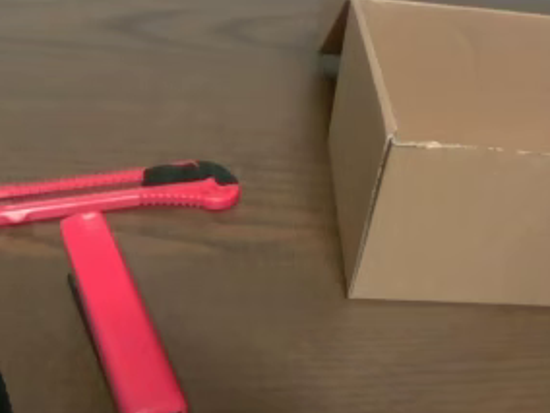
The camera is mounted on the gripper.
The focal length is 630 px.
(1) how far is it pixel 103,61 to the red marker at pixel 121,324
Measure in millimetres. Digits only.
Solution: 275
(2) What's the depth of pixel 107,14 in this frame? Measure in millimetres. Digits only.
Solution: 522
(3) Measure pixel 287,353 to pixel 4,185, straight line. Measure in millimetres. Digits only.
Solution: 187
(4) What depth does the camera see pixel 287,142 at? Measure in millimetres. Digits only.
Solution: 408
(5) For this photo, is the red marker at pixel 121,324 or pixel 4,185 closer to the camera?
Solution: red marker at pixel 121,324
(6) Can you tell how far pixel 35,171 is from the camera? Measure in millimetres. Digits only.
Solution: 365
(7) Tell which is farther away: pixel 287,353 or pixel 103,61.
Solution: pixel 103,61
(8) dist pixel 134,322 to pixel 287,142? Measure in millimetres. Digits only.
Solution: 194
